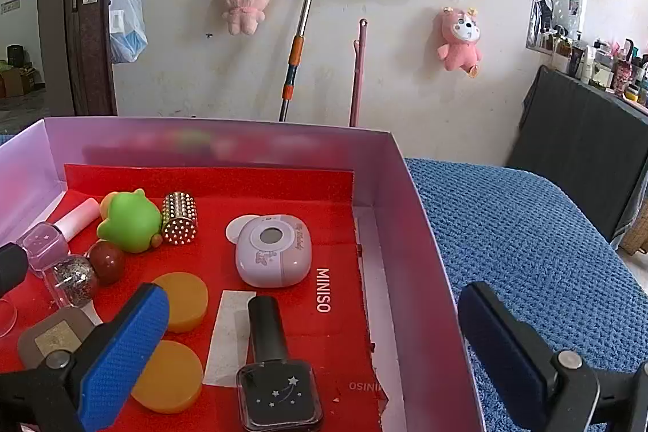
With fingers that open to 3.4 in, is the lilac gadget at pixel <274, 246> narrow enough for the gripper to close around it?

Yep

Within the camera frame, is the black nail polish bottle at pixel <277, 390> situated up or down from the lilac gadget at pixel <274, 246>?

down

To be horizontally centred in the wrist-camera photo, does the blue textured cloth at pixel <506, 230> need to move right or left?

left

